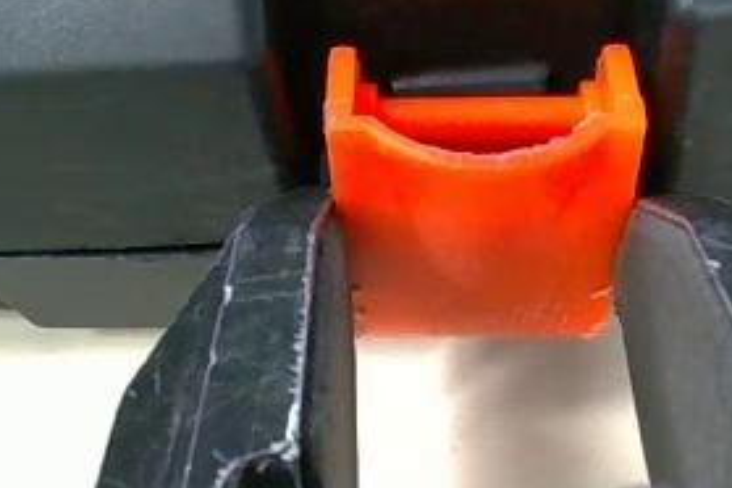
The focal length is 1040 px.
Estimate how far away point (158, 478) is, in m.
0.061
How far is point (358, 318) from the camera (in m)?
0.116
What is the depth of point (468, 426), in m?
0.136
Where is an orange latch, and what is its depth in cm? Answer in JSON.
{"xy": [481, 203], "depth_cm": 9.8}
